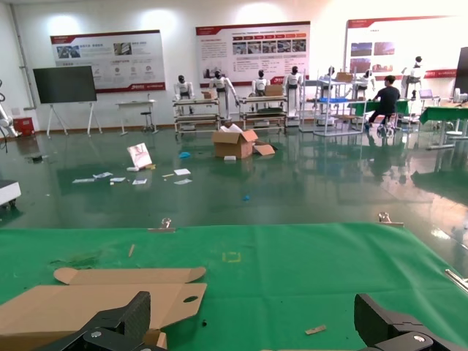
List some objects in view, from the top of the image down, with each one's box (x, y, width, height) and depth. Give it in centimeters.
white poster board: [345, 16, 123, 64]; 654.3 cm
white poster board: [196, 21, 114, 66]; 694.7 cm
white poster board: [50, 30, 115, 63]; 684.3 cm
white humanoid robot: [401, 56, 25, 43]; 623.8 cm
white humanoid robot: [283, 66, 20, 60]; 658.1 cm
white humanoid robot: [252, 69, 19, 28]; 656.9 cm
white humanoid robot: [343, 69, 33, 30]; 620.6 cm
white humanoid robot: [209, 70, 30, 49]; 676.0 cm
white humanoid robot: [174, 75, 21, 39]; 683.8 cm
small white table: [116, 99, 42, 37]; 709.1 cm
black stool: [140, 111, 15, 21]; 726.9 cm
red box: [13, 118, 22, 18]; 660.4 cm
open cardboard box: [0, 268, 207, 83]; 43.3 cm

